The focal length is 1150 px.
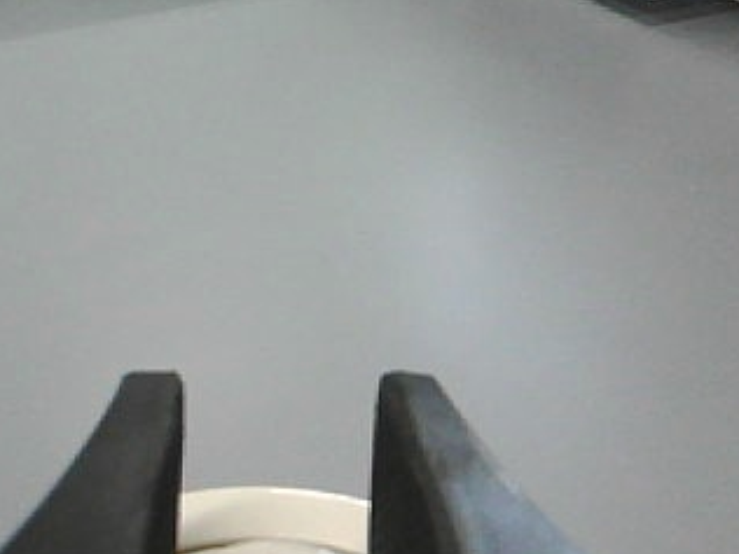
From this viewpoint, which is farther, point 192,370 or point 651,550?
point 192,370

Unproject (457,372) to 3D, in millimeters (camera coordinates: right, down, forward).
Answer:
(136, 148, 1851)

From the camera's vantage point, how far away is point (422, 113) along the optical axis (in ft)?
8.779

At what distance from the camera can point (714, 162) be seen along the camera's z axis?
2530mm

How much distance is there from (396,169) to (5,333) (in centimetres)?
91.3

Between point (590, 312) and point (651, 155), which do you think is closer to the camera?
point (590, 312)

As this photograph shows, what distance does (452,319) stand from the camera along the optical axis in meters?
1.980

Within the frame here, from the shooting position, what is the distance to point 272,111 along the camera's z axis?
8.690ft

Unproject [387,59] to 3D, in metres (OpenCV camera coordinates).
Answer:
(0.046, -0.559, 2.938)

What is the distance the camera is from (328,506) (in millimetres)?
152

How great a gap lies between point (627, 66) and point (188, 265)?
142.7 centimetres

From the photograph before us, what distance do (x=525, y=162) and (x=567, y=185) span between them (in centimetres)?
12.4

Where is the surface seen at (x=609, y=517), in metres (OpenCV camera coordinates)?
(0.315, 0.317, 1.611)

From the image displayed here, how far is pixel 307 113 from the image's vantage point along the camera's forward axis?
2646mm

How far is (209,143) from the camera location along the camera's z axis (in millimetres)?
2485

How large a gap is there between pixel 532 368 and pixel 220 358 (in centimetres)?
49.2

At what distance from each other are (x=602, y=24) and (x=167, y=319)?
179.9 centimetres

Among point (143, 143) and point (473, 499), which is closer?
point (473, 499)

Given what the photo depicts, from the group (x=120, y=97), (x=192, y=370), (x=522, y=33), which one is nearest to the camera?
(x=192, y=370)

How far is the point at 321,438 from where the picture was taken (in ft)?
5.583

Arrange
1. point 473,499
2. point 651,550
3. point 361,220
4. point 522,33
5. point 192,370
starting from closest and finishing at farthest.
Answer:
point 473,499 < point 651,550 < point 192,370 < point 361,220 < point 522,33

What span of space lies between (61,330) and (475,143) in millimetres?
1066

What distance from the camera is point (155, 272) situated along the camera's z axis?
6.705 ft
